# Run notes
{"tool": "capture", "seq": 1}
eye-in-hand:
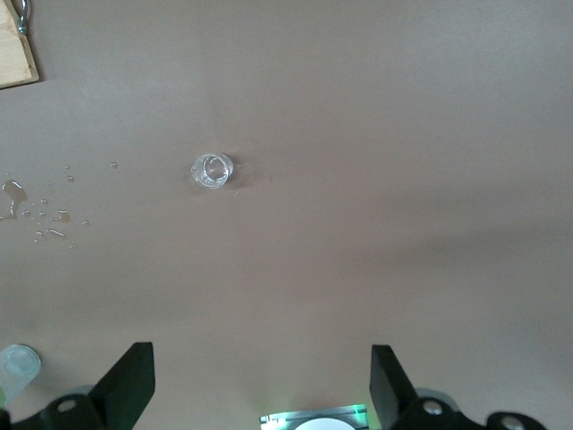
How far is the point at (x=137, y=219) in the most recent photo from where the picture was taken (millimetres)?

593 mm

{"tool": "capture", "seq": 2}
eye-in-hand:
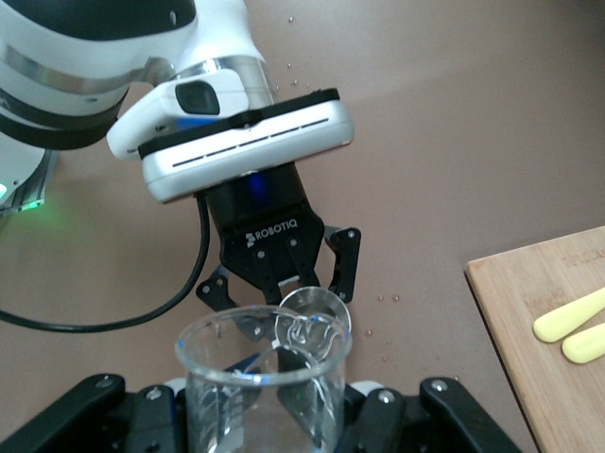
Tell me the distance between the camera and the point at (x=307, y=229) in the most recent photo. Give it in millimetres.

238 mm

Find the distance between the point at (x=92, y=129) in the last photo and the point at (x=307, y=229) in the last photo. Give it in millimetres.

153 mm

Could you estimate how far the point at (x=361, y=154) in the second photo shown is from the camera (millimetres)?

490 mm

